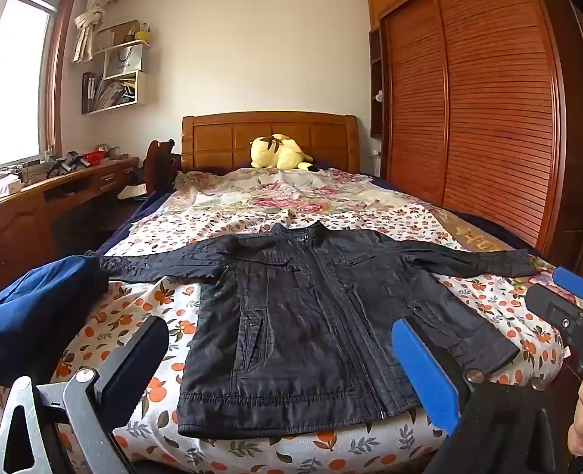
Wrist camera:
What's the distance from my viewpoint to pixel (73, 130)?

approximately 1419 mm

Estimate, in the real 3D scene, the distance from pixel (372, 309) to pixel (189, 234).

approximately 655 mm

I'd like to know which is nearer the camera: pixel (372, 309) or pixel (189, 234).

pixel (372, 309)

